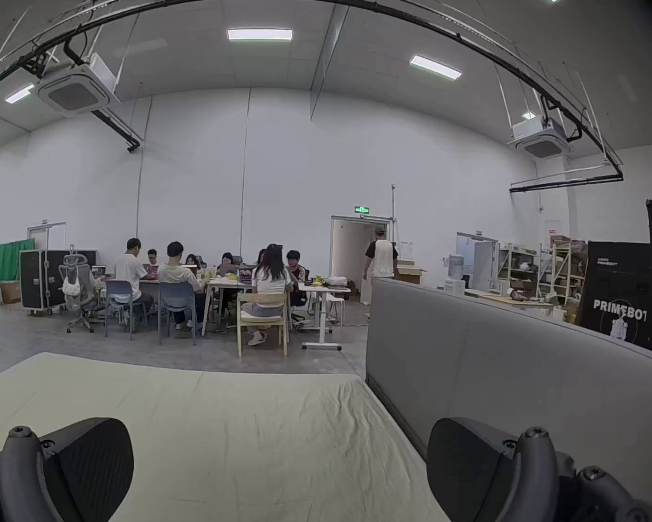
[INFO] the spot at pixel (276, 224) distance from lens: 5.82 m
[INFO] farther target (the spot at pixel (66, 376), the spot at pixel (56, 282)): the spot at pixel (56, 282)
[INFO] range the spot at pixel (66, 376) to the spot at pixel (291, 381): 1.15 m
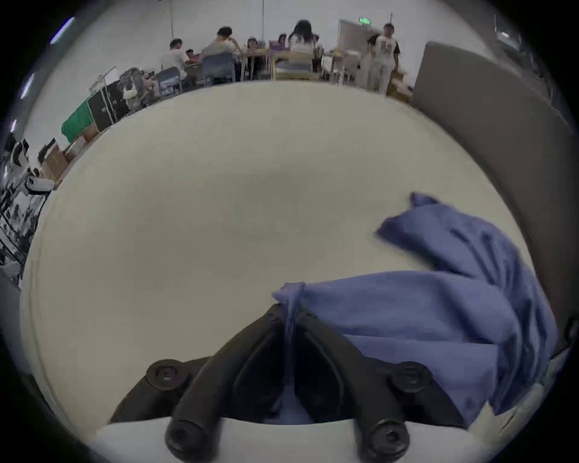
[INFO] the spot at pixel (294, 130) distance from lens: 0.29 m
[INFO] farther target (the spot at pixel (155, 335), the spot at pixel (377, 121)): the spot at pixel (377, 121)
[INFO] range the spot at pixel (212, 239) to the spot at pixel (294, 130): 0.25 m
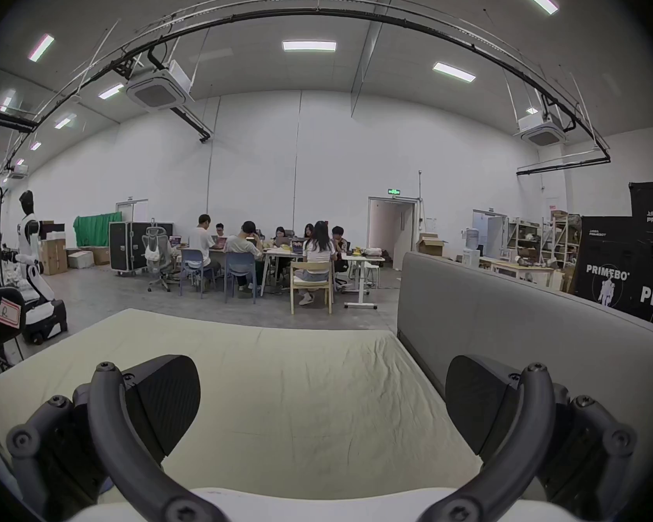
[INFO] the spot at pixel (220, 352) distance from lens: 0.96 m
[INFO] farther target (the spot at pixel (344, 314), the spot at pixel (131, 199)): the spot at pixel (131, 199)
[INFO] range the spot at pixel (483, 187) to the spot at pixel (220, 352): 8.23 m
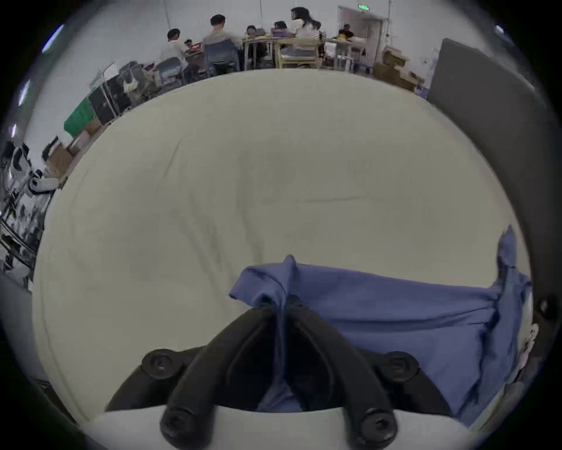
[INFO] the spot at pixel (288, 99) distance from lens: 0.33 m
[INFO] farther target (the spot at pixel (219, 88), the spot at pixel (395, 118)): the spot at pixel (219, 88)
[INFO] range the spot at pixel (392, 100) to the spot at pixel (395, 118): 0.21 m
